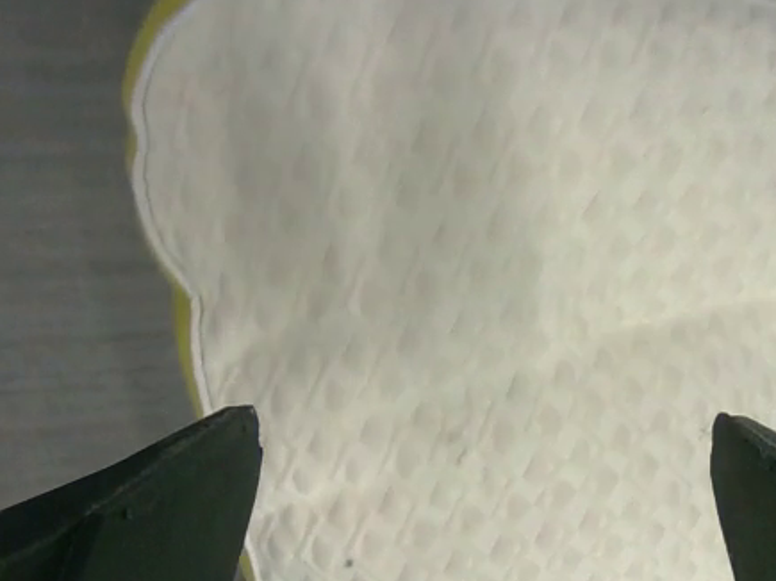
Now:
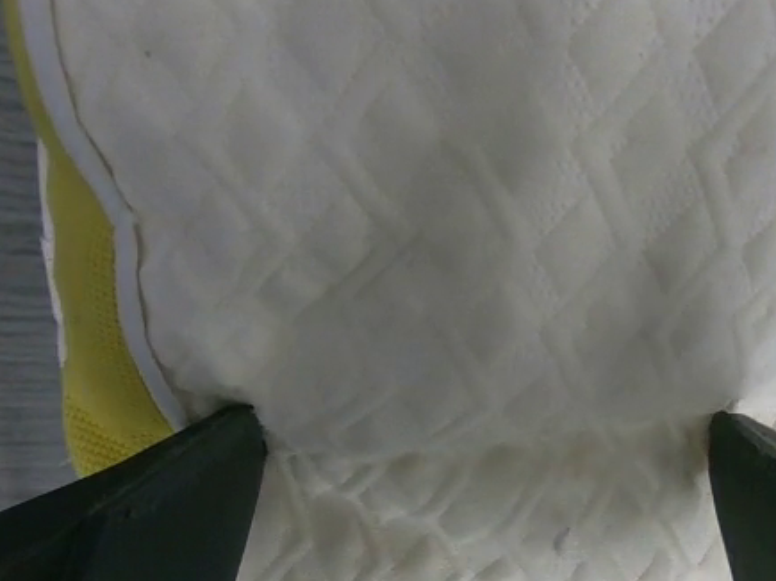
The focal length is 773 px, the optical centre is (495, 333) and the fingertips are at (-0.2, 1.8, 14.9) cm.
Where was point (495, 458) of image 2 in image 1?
[419, 412]
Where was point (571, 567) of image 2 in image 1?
[480, 471]
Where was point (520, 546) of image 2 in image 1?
[446, 465]
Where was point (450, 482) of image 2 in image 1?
[395, 435]
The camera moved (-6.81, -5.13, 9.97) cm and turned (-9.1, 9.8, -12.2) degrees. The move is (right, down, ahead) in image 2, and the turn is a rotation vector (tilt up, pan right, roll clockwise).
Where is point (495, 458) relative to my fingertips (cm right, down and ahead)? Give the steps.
Same point in image 1: (419, 412)
Lens distortion: small
With the camera's turn undone = (419, 412) rotated by (9.1, -9.8, 12.2) degrees = (280, 257)
Shift in x = 280 - 495 = -215 px
Pixels from centre = 280 - 495 = -215 px
Depth = (focal length * move right - pixels from centre * move ahead) / shift = (773 * (-6.81) - (-215) * 9.97) / (-215) = (-5264.13 - (-2143.55)) / (-215) = -3120.58 / (-215) = 14.5 cm
Right of the camera = (x - centre x) * depth / focal length = (495 - 495) * 14.5 / 773 = 0.0 cm
Down from the camera = (y - centre y) * depth / focal length = (458 - 333) * 14.5 / 773 = 2.3 cm
Offset = (right, down, depth) - fingertips = (0.0, 2.3, 14.5) - (-0.2, 1.8, 14.9) = (0.2, 0.5, -0.4) cm
Would closing now pinch that exact spot? yes
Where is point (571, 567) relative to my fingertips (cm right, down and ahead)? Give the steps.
Same point in image 1: (480, 471)
Lens distortion: small
With the camera's turn undone = (480, 471) rotated by (9.1, -9.8, 12.2) degrees = (332, 329)
Shift in x = 332 - 571 = -239 px
Pixels from centre = 332 - 495 = -163 px
Depth = (focal length * move right - pixels from centre * move ahead) / shift = (773 * (-6.81) - (-163) * 9.97) / (-239) = (-5264.13 - (-1625.11)) / (-239) = -3639.02 / (-239) = 15.2 cm
Right of the camera = (x - centre x) * depth / focal length = (571 - 495) * 15.2 / 773 = 1.5 cm
Down from the camera = (y - centre y) * depth / focal length = (567 - 333) * 15.2 / 773 = 4.6 cm
Offset = (right, down, depth) - fingertips = (1.5, 4.6, 15.2) - (-0.2, 1.8, 14.9) = (1.7, 2.8, 0.3) cm
Would closing now pinch that exact spot? no
